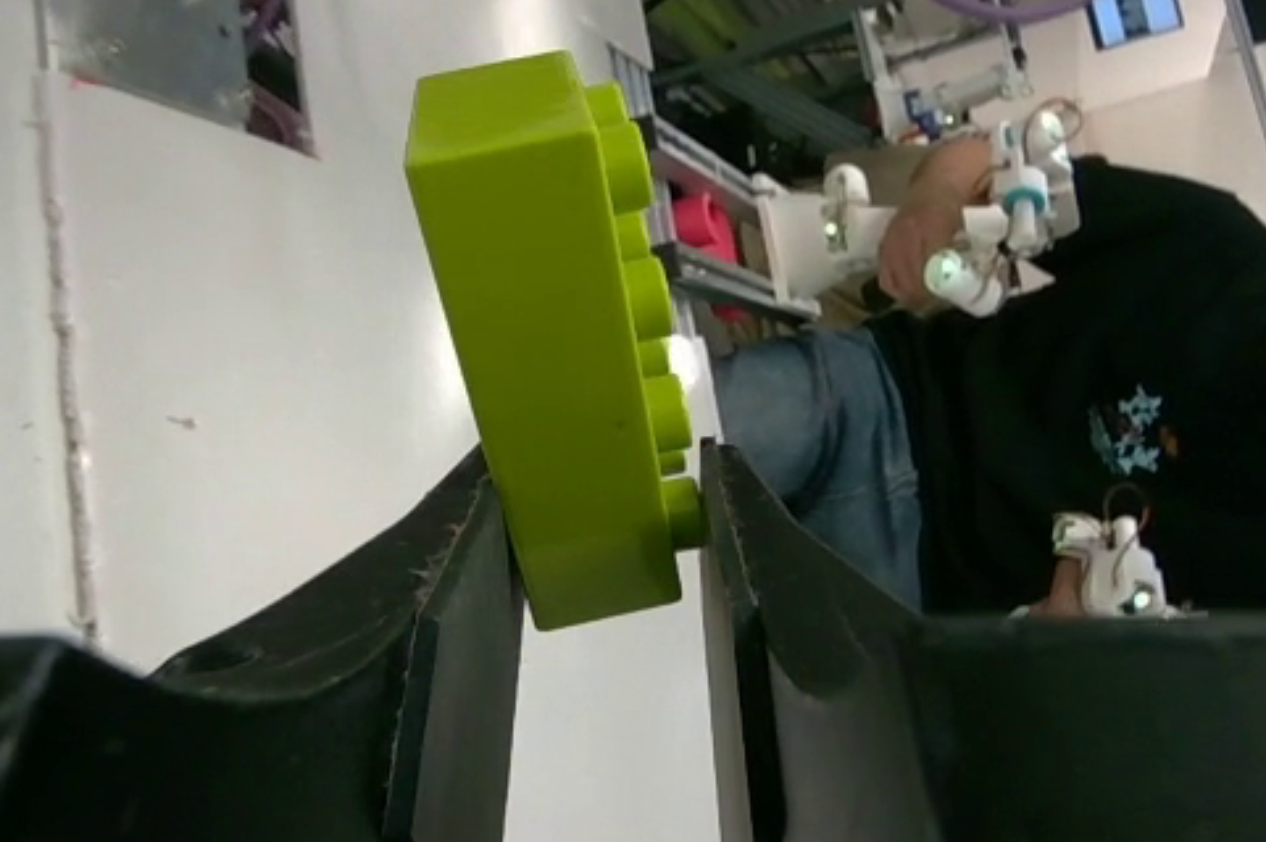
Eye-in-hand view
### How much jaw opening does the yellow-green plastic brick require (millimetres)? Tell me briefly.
To fit around the yellow-green plastic brick, the fingers should spread 24mm.

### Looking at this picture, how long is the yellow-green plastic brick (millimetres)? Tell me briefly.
The physical length of the yellow-green plastic brick comes to roughly 68mm.

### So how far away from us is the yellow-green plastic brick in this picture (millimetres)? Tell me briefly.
The camera is separated from the yellow-green plastic brick by 101mm.

